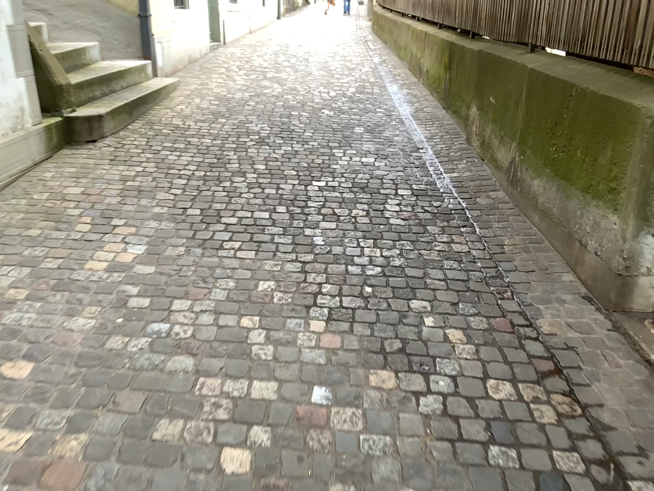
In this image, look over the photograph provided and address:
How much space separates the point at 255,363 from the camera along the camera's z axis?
2053 mm

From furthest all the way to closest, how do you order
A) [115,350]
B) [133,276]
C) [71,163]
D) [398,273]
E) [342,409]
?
[71,163] → [398,273] → [133,276] → [115,350] → [342,409]

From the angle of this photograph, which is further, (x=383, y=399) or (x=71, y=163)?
(x=71, y=163)

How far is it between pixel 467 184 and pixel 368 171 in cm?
74

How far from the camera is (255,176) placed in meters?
3.91

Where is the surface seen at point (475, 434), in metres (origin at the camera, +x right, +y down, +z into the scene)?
(0.50, 0.62, 1.79)

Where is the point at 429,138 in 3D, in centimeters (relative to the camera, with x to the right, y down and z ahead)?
(98, -98, 497)

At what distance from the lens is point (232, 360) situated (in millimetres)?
2057

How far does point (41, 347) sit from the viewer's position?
206cm

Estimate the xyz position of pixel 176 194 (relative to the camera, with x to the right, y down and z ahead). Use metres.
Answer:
(-0.94, -0.33, 3.53)

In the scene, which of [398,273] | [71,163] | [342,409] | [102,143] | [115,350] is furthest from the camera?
[102,143]

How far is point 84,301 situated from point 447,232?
1992mm

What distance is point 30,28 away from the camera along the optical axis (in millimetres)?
3996

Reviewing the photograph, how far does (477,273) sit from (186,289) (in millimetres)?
1447

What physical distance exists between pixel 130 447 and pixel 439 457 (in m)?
0.95

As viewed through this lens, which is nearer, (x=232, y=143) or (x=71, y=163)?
(x=71, y=163)

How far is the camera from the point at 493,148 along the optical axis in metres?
4.11

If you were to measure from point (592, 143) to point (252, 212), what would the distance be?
1890 mm

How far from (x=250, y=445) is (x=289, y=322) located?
685 millimetres

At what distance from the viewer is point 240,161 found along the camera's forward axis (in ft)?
13.8

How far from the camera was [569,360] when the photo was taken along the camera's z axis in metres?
2.16

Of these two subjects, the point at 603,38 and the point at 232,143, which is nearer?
the point at 603,38

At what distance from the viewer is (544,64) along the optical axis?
10.7 feet
